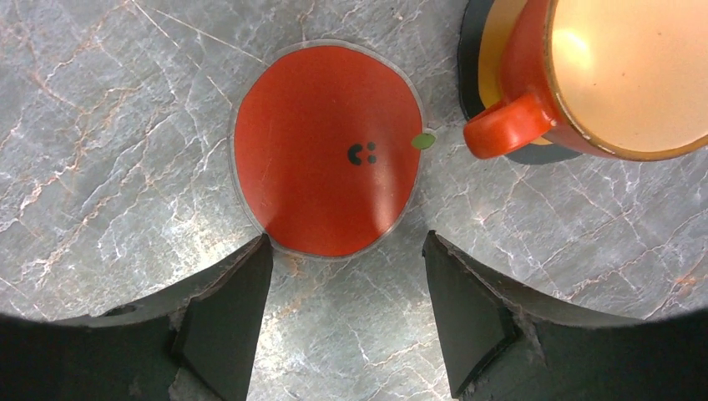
Q: Determine the vector, in cm, from the camera's origin to the flat red-orange disc, with components along x right, y down, z forward.
A: (-1.1, -2.1, 14.6)
